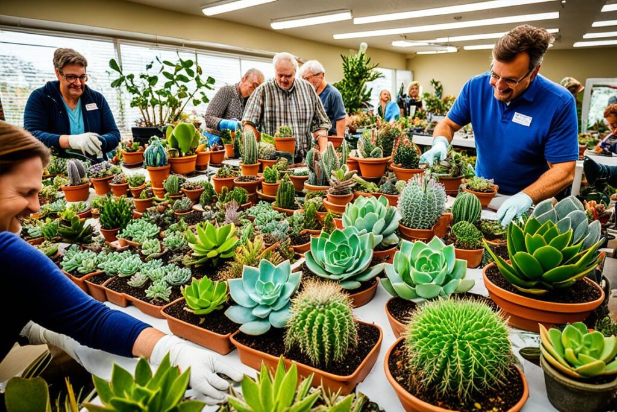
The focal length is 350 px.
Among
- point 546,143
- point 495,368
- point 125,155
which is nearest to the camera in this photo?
point 495,368

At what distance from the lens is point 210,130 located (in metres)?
4.02

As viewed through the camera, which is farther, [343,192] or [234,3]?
[234,3]

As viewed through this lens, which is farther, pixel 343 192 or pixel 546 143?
pixel 546 143

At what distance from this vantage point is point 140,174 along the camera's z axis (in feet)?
8.07

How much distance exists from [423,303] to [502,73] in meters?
1.60

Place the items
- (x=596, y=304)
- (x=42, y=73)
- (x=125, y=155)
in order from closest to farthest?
(x=596, y=304) < (x=125, y=155) < (x=42, y=73)

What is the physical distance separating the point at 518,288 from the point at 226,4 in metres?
6.76

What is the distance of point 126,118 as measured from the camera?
24.5ft

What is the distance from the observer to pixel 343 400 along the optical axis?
1.94 ft

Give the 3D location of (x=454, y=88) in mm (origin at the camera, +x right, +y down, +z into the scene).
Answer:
(6399, -5146, 15461)

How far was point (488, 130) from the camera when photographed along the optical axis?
7.50 ft

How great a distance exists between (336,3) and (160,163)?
5.81 meters

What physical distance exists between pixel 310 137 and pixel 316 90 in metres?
1.17

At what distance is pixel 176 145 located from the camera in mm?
2467

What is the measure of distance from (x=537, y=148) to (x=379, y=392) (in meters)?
1.95

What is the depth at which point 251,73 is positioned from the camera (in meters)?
4.11

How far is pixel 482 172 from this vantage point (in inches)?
98.3

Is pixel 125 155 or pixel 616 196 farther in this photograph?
pixel 125 155

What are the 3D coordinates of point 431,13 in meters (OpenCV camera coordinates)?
(2.52, -3.96, 7.27)

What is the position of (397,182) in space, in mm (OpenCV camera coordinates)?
(451, -119, 1780)

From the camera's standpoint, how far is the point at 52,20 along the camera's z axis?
555cm

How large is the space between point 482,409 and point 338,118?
3659 millimetres
